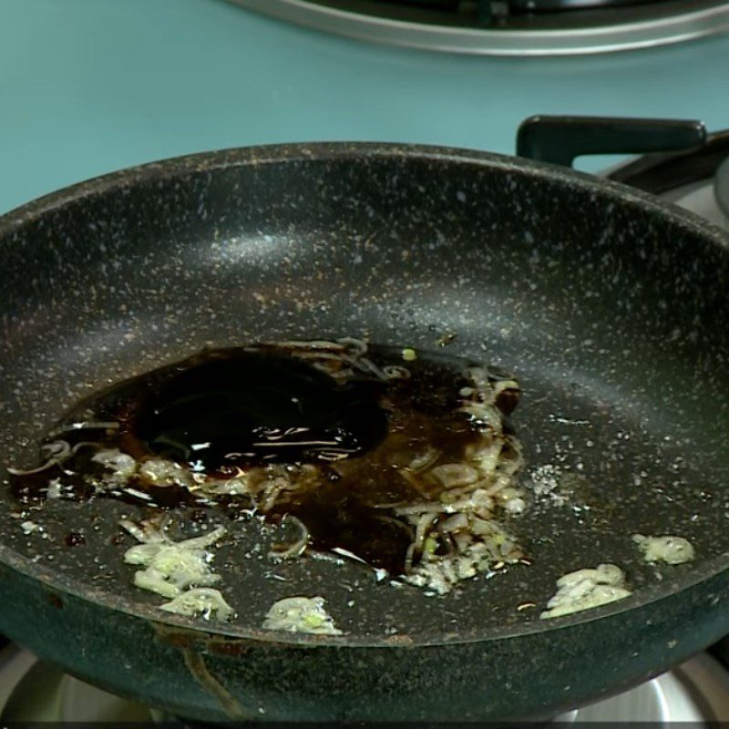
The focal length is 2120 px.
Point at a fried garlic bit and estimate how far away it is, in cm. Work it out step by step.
Location: (587, 590)
Opposite edges: (539, 615), (624, 576)
Size in pixels = √((624 − 539)² + (615 − 576)²) = 94 px
Actual size ≈ 2.9 cm
Distance from the camera = focal length × actual size / size in pixels = 2120 × 2.9 / 94 = 65.4 cm
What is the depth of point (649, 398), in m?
0.762
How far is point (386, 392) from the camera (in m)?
0.759
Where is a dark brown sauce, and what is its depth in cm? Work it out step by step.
Location: (282, 433)
Opposite edges: (15, 477), (508, 411)
Size in pixels = √((508 − 15)² + (477 − 411)²) = 497 px
Actual size ≈ 17.3 cm
Distance from the camera = focal length × actual size / size in pixels = 2120 × 17.3 / 497 = 73.8 cm
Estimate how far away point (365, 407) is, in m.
0.752
